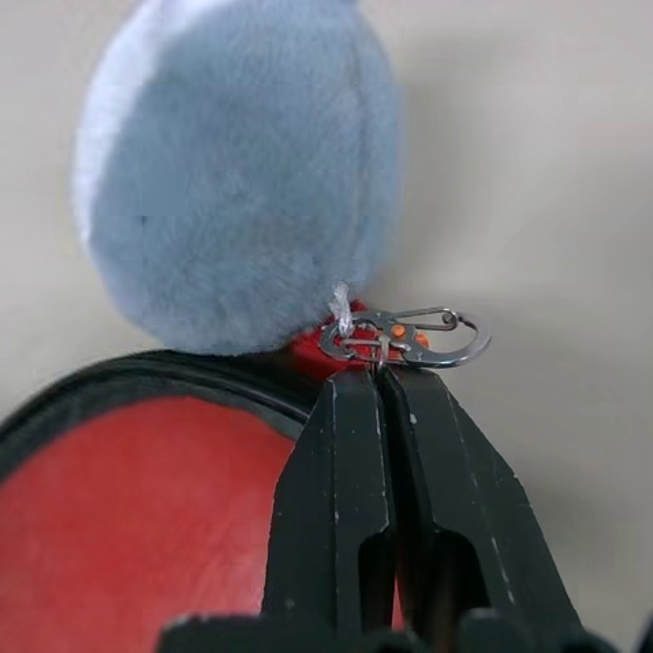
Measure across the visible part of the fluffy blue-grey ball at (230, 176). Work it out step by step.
Physical span: about 6.0 cm
Opposite edges: (74, 176), (396, 176)
Apparent span = 396 - 74 = 322 px
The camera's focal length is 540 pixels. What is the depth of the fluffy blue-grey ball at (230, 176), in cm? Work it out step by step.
Depth = focal length * physical span / apparent span = 540 * 6.0 / 322 = 10.1 cm
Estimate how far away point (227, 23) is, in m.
0.09
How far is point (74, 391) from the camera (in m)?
0.14
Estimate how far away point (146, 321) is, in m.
0.10
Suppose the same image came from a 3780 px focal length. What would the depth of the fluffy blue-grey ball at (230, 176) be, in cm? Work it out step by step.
Depth = focal length * physical span / apparent span = 3780 * 6.0 / 322 = 70.4 cm
